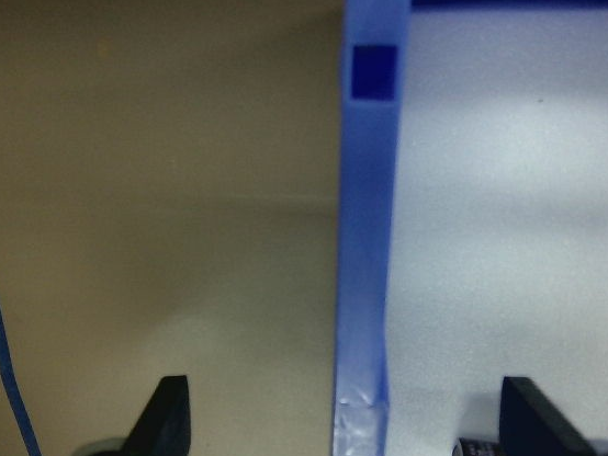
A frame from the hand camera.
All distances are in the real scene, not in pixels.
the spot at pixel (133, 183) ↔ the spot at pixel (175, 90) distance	5.4 cm
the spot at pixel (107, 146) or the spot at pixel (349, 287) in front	The spot at pixel (349, 287)
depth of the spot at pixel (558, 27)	20.2 cm
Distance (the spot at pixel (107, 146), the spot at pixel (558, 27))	20.8 cm
